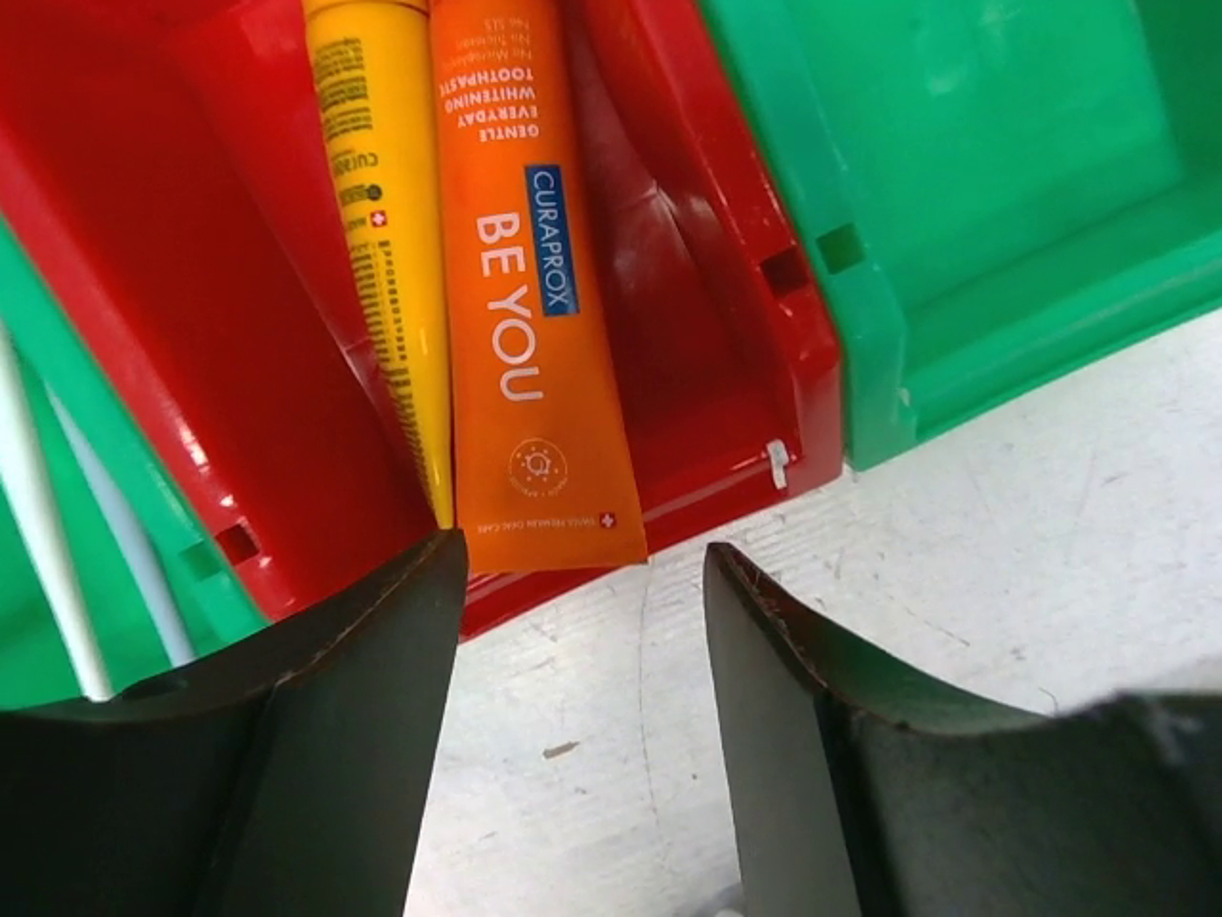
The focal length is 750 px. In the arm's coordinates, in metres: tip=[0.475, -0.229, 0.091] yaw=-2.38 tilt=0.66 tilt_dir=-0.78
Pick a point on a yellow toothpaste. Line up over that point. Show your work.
Yellow toothpaste: at (371, 62)
Where the gripper would land: (588, 520)
Offset right in the image ≈ -0.047 m
Offset up in the image ≈ 0.099 m
Image right, in the arm's axes = (cos(yaw), sin(yaw)) = (cos(-2.38), sin(-2.38)) = (-0.724, -0.690)
Image up, in the arm's axes = (-sin(yaw), cos(yaw)) = (0.690, -0.724)
Move = offset right · image right + offset up · image up = -0.047 · (-0.724, -0.690) + 0.099 · (0.690, -0.724) = (0.102, -0.039) m
New position = tip + move = (0.475, -0.229) + (0.102, -0.039) = (0.577, -0.268) m
Length of the move = √(0.102² + (-0.039)²) = 0.109 m
Already lined up (within 0.02 m)? 0.109 ≥ 0.02, so no
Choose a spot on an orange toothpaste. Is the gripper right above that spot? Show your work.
Orange toothpaste: at (545, 486)
Where the gripper would land: (588, 520)
Offset right in the image ≈ -0.009 m
Offset up in the image ≈ 0.008 m
Image right, in the arm's axes = (cos(yaw), sin(yaw)) = (cos(-2.38), sin(-2.38)) = (-0.724, -0.690)
Image up, in the arm's axes = (-sin(yaw), cos(yaw)) = (0.690, -0.724)
Move = offset right · image right + offset up · image up = -0.009 · (-0.724, -0.690) + 0.008 · (0.690, -0.724) = (0.012, 0.000) m
New position = tip + move = (0.475, -0.229) + (0.012, 0.000) = (0.487, -0.229) m
Length of the move = √(0.012² + 0.000²) = 0.012 m
Lined up (within 0.02 m)? 0.012 < 0.02, so yes
